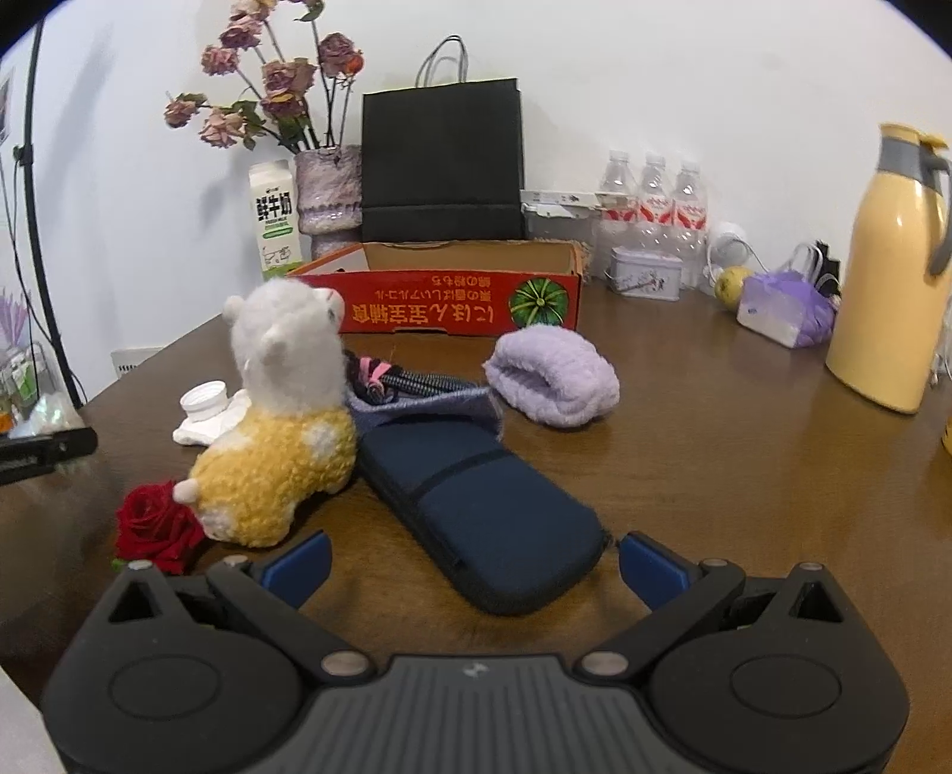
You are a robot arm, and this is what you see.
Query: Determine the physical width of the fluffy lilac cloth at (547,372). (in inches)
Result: 3.5 in
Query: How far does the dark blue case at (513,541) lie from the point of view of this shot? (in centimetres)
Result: 17.5 cm
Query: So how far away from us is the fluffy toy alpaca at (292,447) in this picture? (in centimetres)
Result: 19.9 cm
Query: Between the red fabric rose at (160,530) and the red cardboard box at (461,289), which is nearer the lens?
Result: the red fabric rose
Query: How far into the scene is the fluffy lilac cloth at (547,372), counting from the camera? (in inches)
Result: 10.9 in
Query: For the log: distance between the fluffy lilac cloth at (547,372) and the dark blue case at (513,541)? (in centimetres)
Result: 13.3 cm
